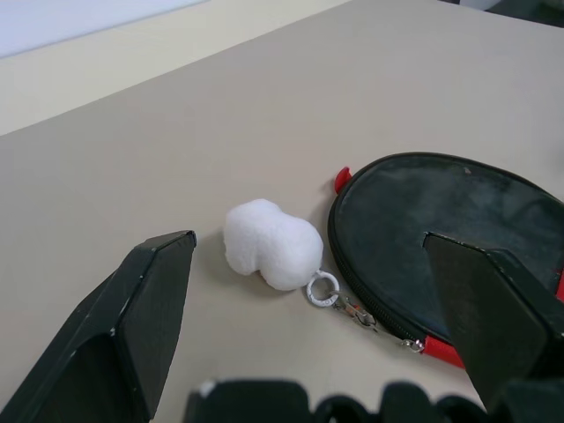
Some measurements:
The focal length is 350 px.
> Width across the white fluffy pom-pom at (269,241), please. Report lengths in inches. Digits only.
1.5
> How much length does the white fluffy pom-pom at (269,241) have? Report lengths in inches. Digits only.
2.5
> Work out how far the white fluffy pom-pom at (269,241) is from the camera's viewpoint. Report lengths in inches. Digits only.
7.8
